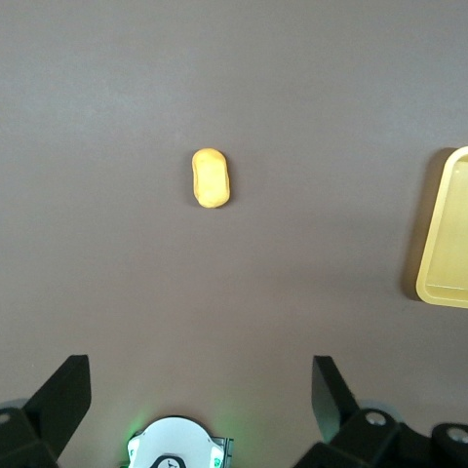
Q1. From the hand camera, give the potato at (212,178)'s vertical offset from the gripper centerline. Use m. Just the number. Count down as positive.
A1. -0.116

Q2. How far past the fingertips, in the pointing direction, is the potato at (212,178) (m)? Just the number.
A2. 0.431

